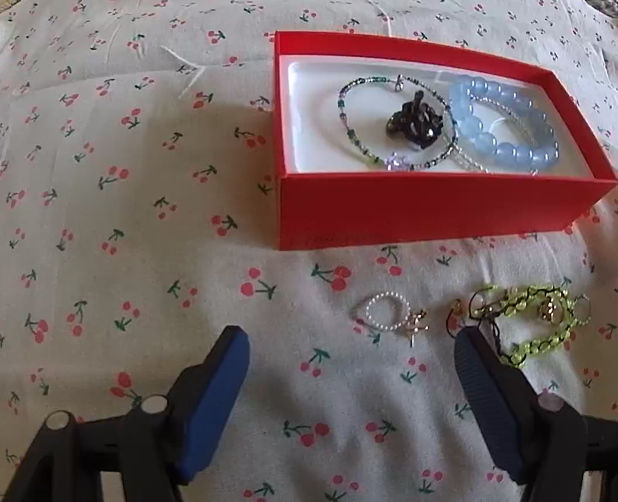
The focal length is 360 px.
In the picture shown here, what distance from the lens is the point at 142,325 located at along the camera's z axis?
5.52 inches

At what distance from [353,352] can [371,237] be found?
0.052 m

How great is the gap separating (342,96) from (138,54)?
0.498ft

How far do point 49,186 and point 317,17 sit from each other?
0.211 m

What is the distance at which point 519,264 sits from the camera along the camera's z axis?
0.172 meters

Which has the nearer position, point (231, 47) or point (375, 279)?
point (375, 279)

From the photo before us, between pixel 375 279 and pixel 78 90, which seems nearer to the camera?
pixel 375 279

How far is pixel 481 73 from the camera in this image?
17.4 centimetres

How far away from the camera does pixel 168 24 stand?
0.200 meters

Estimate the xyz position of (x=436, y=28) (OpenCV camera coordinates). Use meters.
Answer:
(0.099, -0.181, 0.237)

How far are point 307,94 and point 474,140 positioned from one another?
0.083 metres

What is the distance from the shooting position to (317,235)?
6.04 inches

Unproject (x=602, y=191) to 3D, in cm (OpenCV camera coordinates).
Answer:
(15.5, -3.1, 14.2)

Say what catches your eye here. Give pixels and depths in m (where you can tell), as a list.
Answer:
- blue bead bracelet (504,125)
- red box (423,212): 0.145 m
- small pearl ring (385,315)
- cherry-print bedsheet (74,225): 0.157 m
- green beaded bracelet (530,326)

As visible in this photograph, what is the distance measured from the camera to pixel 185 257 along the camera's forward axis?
5.97 inches

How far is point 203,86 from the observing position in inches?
7.64

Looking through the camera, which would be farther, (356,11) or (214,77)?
(356,11)

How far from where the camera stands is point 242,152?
17.6cm
